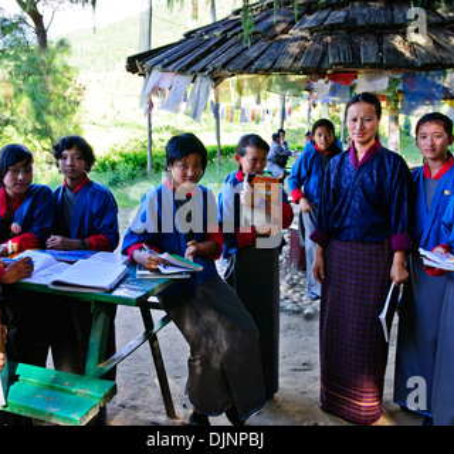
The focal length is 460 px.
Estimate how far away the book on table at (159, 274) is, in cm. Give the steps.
Edge pixels: (135, 273), (189, 273)
Physical size ≈ 26.5 cm
Size in the image = 189 - 135 = 54 px
Depth = focal length × physical size / size in the image = 460 × 26.5 / 54 = 225.7 cm
